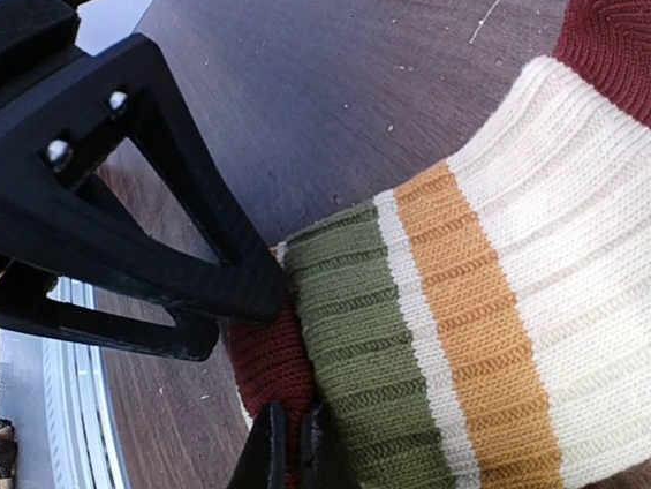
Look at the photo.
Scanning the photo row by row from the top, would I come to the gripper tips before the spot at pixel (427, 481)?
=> Yes
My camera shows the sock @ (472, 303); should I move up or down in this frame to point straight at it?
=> Up
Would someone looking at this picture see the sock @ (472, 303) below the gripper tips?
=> No
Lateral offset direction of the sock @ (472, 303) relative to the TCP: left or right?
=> Right
